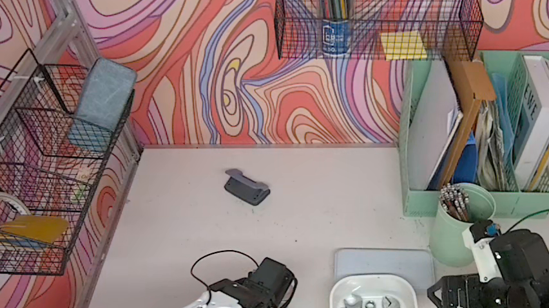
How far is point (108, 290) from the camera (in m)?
1.001
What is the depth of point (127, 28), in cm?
100.5
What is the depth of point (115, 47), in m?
1.029
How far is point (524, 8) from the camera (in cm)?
98.9
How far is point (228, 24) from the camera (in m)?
1.008
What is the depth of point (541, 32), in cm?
103.7
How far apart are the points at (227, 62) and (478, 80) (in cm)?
55.9
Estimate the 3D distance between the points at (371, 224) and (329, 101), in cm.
32.4
